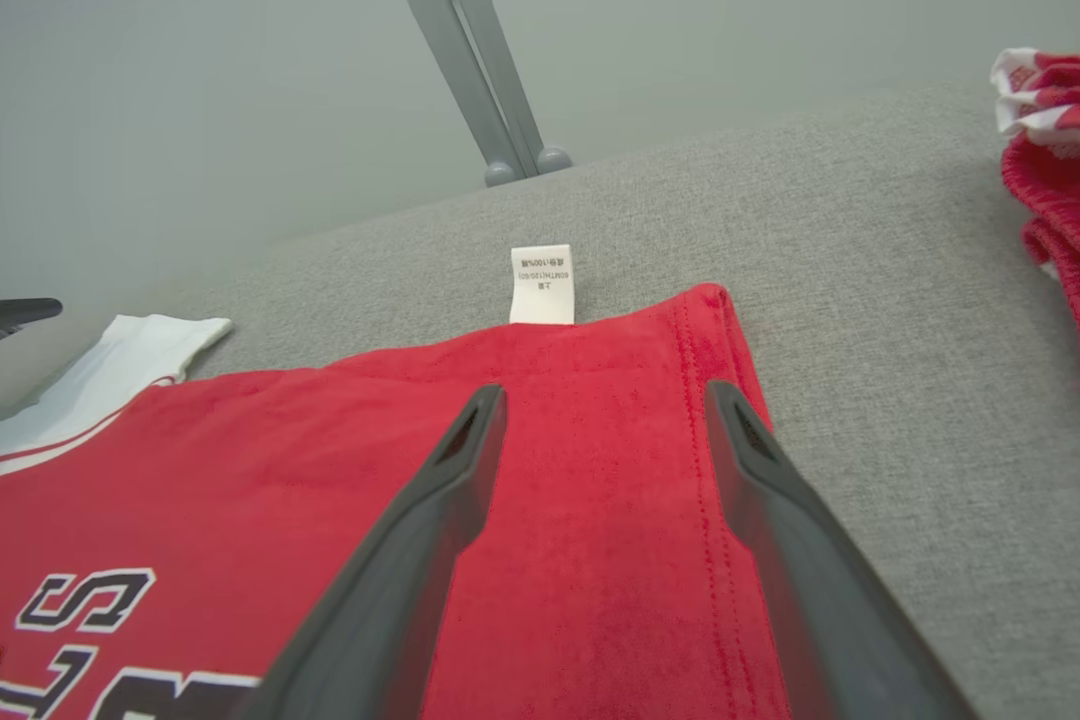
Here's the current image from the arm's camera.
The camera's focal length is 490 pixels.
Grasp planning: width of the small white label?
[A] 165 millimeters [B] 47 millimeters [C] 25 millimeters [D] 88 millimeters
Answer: C
